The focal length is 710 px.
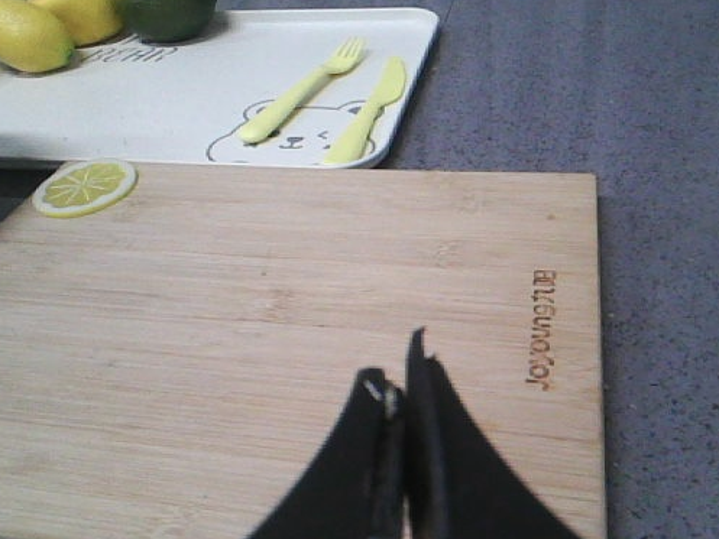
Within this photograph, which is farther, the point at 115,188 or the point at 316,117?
the point at 316,117

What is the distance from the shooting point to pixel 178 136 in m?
0.502

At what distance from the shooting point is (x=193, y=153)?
47.9 cm

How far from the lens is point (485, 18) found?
0.614 meters

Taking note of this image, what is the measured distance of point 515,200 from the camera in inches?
14.57

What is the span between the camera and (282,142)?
0.477 m

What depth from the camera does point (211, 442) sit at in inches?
10.95

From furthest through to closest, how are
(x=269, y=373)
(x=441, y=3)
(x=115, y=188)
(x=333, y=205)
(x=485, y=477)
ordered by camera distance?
(x=441, y=3)
(x=115, y=188)
(x=333, y=205)
(x=269, y=373)
(x=485, y=477)

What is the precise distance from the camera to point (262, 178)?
42.0cm

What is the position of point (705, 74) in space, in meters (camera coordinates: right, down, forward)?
(0.243, -0.137, 0.488)

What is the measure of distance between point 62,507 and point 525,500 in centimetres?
23.4

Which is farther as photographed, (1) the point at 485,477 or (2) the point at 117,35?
(2) the point at 117,35

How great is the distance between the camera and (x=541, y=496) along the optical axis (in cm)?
24.2

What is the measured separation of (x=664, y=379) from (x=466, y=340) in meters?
0.082

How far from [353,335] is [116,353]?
10.5cm

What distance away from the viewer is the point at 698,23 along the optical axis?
0.553 m

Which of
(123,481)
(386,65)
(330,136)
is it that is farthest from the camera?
(386,65)

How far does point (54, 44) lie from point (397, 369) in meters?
0.468

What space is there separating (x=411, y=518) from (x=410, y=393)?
0.016 meters

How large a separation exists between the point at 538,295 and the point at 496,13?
1.284ft

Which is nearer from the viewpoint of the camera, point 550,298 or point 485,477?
point 485,477

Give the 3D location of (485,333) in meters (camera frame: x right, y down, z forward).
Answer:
(0.053, 0.027, 0.301)

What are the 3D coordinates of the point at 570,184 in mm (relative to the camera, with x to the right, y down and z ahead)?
(113, -46, 375)
